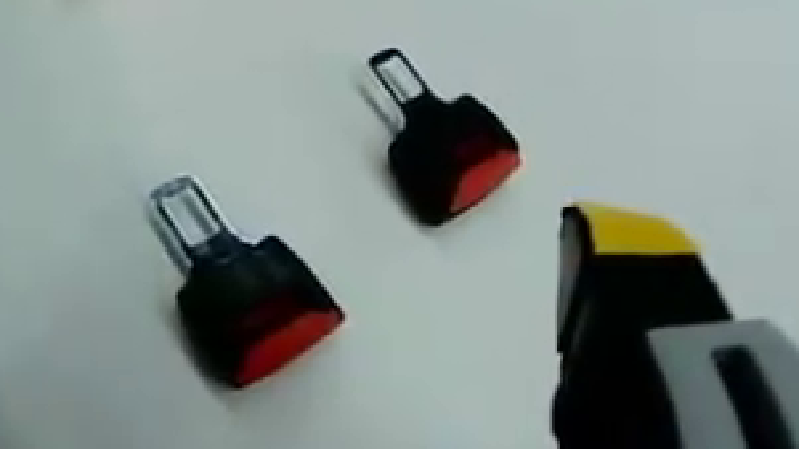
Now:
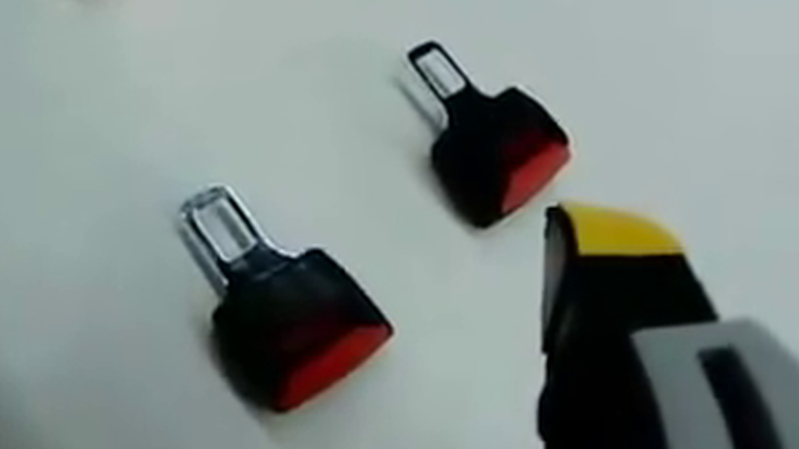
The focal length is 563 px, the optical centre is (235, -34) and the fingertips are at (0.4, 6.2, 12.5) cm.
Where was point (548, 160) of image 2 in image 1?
[497, 166]
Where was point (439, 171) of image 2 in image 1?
[394, 171]
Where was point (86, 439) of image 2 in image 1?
[57, 413]
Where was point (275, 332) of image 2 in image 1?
[234, 314]
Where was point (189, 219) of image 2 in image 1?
[159, 206]
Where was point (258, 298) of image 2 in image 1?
[220, 281]
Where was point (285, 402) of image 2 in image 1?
[242, 379]
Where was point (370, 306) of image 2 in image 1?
[322, 292]
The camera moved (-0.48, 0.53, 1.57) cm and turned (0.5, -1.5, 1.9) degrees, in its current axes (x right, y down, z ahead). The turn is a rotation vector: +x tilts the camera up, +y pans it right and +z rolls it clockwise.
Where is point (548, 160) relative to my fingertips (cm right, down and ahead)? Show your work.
In image 1: (497, 166)
Lens distortion: too large to triangulate
Depth by eye ~ 19.5 cm
Right of the camera ~ 12.8 cm
Down from the camera ~ 8.0 cm
From the fingertips = (right, down, depth) - fingertips = (12.8, 8.0, 19.5) - (0.4, 6.2, 12.5) = (12.4, 1.8, 7.0) cm
Between the fingers? no
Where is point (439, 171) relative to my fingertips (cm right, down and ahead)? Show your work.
In image 1: (394, 171)
Lens distortion: too large to triangulate
Depth by eye ~ 21.6 cm
Right of the camera ~ 8.6 cm
Down from the camera ~ 8.7 cm
From the fingertips = (right, down, depth) - fingertips = (8.6, 8.7, 21.6) - (0.4, 6.2, 12.5) = (8.2, 2.5, 9.1) cm
Between the fingers? no
